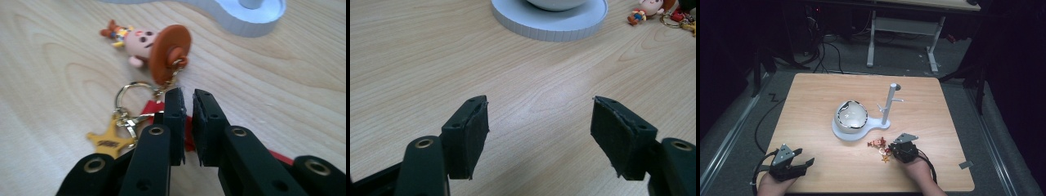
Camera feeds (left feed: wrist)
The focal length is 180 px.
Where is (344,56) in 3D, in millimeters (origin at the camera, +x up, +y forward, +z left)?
(34, 146, -142)

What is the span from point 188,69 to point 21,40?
0.137 meters

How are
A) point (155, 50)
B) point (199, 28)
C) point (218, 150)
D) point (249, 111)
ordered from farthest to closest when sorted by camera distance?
point (199, 28) → point (249, 111) → point (155, 50) → point (218, 150)

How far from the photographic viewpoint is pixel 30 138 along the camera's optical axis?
111mm

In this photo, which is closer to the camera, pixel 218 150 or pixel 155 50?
pixel 218 150

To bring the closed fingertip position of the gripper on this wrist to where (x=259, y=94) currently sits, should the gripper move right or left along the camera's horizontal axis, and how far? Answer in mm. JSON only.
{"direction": "right", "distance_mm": 54}

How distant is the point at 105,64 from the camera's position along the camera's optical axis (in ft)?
0.444

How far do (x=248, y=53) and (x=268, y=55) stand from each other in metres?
0.016

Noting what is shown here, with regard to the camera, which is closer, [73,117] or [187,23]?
[73,117]

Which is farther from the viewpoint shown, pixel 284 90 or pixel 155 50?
pixel 284 90

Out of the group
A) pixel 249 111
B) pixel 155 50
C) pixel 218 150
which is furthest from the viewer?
pixel 249 111

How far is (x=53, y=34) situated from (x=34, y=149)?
0.093 m

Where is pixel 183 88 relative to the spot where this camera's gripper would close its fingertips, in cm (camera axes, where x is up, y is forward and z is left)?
(1.4, 1.7, 0.1)

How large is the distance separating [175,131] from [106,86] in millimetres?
75

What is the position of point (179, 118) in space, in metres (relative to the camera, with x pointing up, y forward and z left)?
(-0.009, 0.075, -0.003)

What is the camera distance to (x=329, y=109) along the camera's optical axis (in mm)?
126

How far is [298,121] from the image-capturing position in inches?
4.79

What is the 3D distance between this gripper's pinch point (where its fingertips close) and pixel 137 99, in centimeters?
3.6

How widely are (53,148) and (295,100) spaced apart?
167 millimetres

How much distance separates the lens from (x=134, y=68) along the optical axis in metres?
0.135

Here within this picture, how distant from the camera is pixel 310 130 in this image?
119 mm

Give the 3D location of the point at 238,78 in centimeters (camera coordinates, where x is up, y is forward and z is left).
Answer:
(1.4, 13.4, -4.9)

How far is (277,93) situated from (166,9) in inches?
4.62

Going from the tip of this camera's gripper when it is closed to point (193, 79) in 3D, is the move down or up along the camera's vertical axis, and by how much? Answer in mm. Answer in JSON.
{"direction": "up", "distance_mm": 20}

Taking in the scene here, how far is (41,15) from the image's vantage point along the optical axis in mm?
154

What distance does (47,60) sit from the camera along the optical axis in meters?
0.136

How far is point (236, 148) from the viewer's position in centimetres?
6.1
